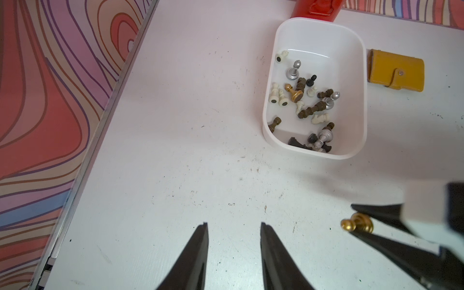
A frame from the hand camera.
how far away is the silver pawn at pixel (x=292, y=71) from the camera in this shot
In centimeters, please. No need to be exact. 34 cm.
Operator question: how far should I jog the arm left/right and up/down to center on the silver pawn at pixel (x=292, y=71)? In centimeters, please. No need to be exact. Right by 12 cm / up by 6 cm.
